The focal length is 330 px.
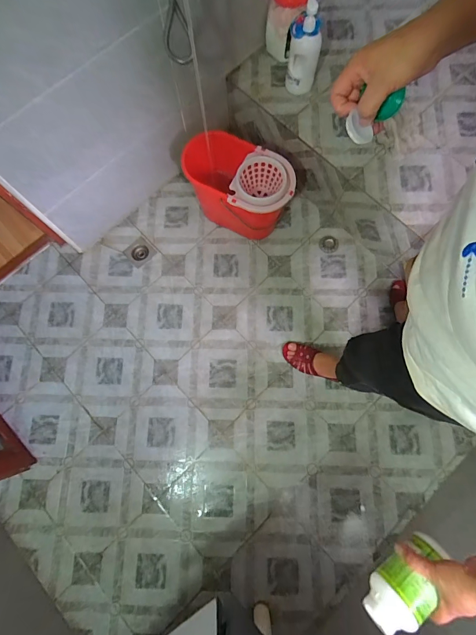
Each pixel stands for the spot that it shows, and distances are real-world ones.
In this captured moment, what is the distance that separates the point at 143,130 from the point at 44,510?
1262 mm

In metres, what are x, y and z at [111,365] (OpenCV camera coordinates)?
(-0.460, 0.175, 1.177)

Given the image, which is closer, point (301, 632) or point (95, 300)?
point (301, 632)

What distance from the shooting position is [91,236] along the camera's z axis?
124.2cm

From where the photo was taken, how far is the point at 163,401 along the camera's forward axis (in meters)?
1.132

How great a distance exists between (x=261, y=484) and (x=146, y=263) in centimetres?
89.5

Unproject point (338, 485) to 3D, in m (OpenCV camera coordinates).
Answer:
(0.328, 0.549, 1.079)

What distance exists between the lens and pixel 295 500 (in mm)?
1067

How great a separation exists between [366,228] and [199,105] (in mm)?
729

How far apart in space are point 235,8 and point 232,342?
102.5 cm

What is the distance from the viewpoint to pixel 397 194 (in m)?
1.017

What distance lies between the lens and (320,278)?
4.046 ft

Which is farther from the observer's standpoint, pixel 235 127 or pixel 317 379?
pixel 235 127

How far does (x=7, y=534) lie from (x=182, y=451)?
59.1 centimetres

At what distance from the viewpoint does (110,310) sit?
121.8 cm

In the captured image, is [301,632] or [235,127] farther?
[235,127]

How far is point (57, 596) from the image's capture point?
3.228 feet

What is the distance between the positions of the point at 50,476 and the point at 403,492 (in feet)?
3.765

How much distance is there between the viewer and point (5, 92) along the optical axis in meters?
0.720

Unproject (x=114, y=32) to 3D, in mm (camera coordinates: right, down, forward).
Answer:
(-297, -687, 774)

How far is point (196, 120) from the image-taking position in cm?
117.7
